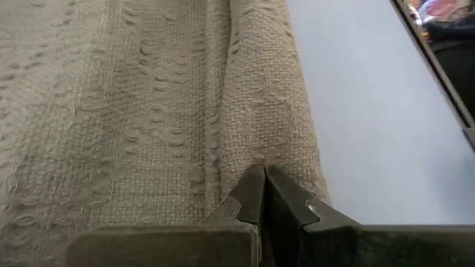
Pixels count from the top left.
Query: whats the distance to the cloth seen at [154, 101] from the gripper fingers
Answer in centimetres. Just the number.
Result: 6.4
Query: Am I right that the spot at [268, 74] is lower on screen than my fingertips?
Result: no
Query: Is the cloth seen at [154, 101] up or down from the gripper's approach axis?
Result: up
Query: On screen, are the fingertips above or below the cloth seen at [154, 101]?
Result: below
